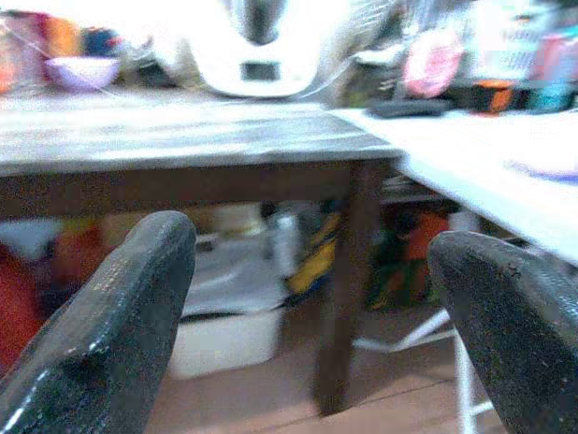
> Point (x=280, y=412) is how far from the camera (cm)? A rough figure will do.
Approximately 94 centimetres.
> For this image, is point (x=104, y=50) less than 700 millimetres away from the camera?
no
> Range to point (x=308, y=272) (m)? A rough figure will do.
Around 1.13 metres.
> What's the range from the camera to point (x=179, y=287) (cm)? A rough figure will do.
I'd estimate 9 centimetres.
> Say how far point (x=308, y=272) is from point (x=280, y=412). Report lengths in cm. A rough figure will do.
My estimate is 38 centimetres.
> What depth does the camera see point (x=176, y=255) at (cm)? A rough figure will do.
The camera is 9 centimetres from point (x=176, y=255).
